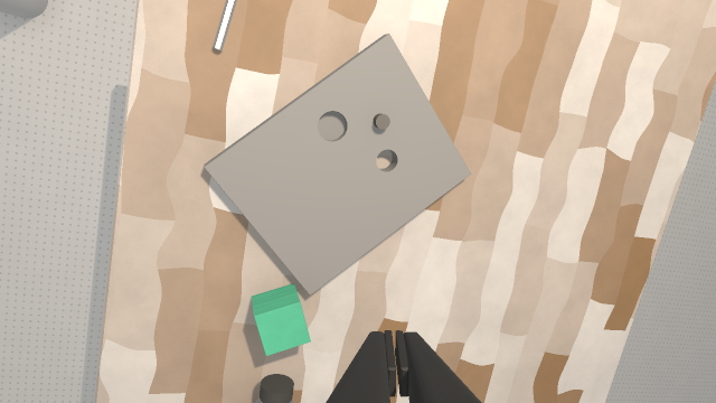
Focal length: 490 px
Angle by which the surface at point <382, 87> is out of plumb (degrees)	90
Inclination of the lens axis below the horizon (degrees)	69
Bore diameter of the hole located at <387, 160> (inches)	0.8
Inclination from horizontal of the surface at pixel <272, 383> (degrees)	90
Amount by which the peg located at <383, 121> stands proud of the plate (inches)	0.3
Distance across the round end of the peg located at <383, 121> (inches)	0.5
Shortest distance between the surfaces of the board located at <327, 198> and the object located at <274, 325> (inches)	0.2
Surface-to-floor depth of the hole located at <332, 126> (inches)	0.3
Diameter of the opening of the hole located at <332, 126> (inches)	1.0
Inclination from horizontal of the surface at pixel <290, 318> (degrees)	0
